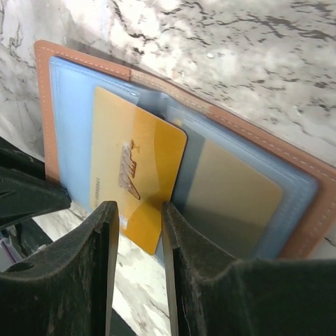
Q1. Along the gripper's pointing direction, how far is the fingertip plane from the yellow-gold credit card seen at 132,161 in millimetres? Roughly is fine.
A1. approximately 22 mm

